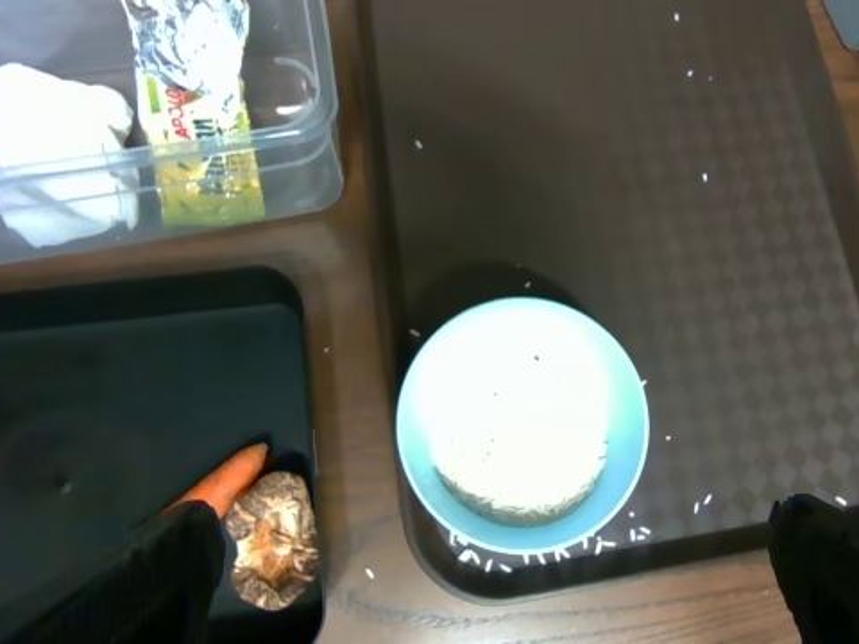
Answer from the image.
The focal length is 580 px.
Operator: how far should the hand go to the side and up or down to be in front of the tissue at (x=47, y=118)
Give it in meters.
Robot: 0.246 left, then 0.034 up
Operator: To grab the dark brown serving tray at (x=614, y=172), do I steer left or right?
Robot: right
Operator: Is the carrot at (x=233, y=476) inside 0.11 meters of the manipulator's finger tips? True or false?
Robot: false
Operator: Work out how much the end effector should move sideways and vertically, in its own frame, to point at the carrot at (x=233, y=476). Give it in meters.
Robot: 0.128 left, then 0.119 down
